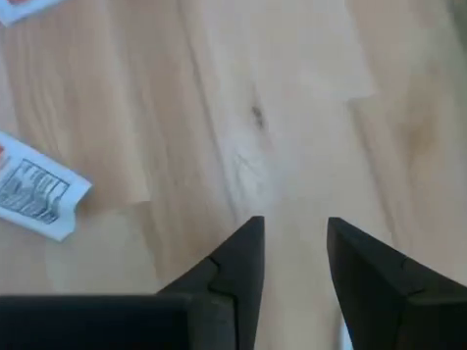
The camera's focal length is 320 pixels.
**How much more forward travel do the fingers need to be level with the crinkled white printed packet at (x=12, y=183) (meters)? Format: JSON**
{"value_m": 0.017}

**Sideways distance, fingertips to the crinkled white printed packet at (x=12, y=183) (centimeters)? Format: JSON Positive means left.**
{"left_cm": 10.9}

